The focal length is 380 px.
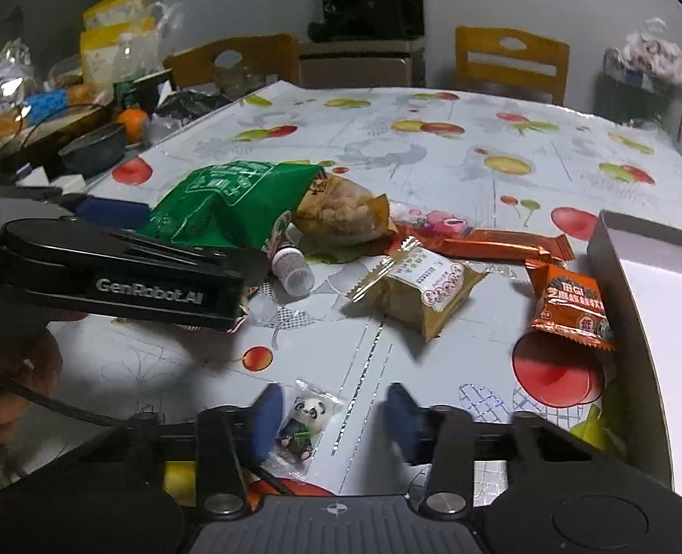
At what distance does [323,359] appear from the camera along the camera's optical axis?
0.197m

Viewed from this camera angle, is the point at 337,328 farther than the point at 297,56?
No

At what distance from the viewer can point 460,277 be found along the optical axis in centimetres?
20.1

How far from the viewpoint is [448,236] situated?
0.836 ft

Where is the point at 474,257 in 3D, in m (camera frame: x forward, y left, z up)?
(0.251, -0.093, 0.014)

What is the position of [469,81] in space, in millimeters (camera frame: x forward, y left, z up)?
(1226, -481, 742)

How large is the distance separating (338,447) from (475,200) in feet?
0.822

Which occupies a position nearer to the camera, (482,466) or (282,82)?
(482,466)

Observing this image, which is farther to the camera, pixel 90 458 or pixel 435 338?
pixel 435 338

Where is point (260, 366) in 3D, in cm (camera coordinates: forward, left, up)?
(19.6, 4.3, -4.8)

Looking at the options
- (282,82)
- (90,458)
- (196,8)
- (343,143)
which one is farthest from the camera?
(196,8)

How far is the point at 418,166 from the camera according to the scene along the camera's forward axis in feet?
1.264

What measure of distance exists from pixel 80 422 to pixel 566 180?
47.8 centimetres

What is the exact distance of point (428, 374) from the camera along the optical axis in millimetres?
183

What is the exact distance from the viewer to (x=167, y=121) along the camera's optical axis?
52.8 cm

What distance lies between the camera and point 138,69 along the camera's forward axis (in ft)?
2.184

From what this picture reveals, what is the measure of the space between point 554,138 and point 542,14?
1.103m

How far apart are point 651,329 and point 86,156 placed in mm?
715

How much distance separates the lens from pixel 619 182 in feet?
1.156

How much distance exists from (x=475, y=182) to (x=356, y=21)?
4.137 feet

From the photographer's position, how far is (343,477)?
144mm

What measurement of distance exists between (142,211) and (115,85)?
0.658 meters

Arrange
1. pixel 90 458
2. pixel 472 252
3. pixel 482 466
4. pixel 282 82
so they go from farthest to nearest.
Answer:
pixel 282 82
pixel 472 252
pixel 482 466
pixel 90 458
